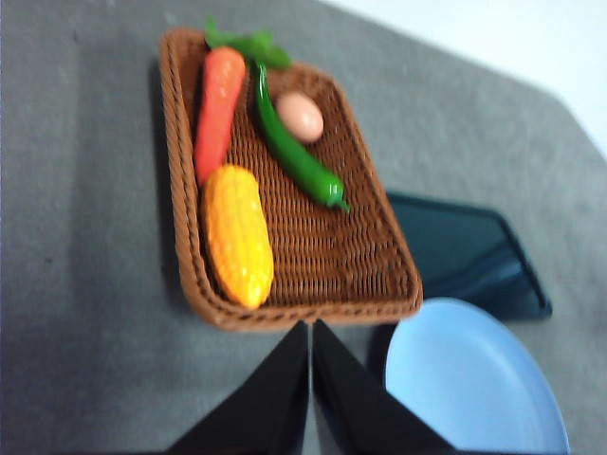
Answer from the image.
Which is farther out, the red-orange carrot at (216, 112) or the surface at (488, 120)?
The surface at (488, 120).

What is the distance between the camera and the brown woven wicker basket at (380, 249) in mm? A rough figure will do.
I'd estimate 390 mm.

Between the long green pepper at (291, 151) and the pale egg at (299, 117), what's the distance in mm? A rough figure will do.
Roughly 45 mm in a straight line.

